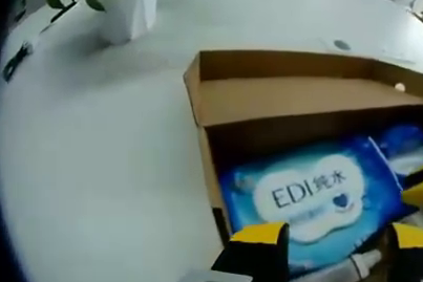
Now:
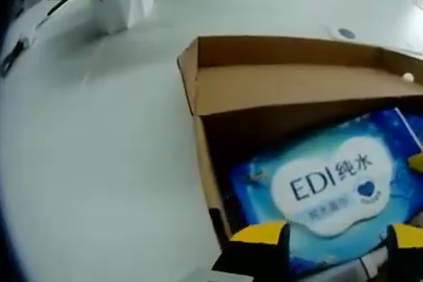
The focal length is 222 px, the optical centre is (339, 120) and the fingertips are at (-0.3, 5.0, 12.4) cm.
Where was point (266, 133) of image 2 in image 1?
[260, 143]
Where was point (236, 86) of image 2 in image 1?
[237, 99]
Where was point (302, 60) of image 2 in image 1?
[299, 72]
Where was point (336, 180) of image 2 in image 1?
[313, 191]
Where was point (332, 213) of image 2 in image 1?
[309, 221]
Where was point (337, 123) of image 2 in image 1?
[329, 134]
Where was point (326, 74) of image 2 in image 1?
[321, 87]
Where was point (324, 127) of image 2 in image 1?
[315, 138]
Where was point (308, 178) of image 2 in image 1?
[288, 188]
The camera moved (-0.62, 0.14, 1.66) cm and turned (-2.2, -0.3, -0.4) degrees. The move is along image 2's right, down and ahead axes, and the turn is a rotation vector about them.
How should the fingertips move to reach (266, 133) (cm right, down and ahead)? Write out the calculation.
Match in image 1: (260, 143)
Lens distortion: small
Corrected for the turn = (260, 143) rotated by (2.2, 0.3, 0.4) degrees = (261, 134)
Parallax in x = 261 - 266 = -5 px, too small to triangulate
Estimated depth ≈ 17.0 cm
Right of the camera ≈ -5.8 cm
Down from the camera ≈ 1.1 cm
Offset = (right, down, depth) - fingertips = (-5.8, 1.1, 17.0) - (-0.3, 5.0, 12.4) = (-5.5, -3.9, 4.6) cm
Would closing now pinch that exact spot? no
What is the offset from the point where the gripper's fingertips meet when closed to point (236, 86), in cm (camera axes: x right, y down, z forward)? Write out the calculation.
Match in image 1: (237, 99)
Lens distortion: too large to triangulate
Estimated depth ≈ 18.3 cm
Right of the camera ≈ -9.2 cm
Down from the camera ≈ -3.0 cm
Offset = (right, down, depth) - fingertips = (-9.2, -3.0, 18.3) - (-0.3, 5.0, 12.4) = (-8.9, -8.0, 5.9) cm
Would closing now pinch that exact spot? no
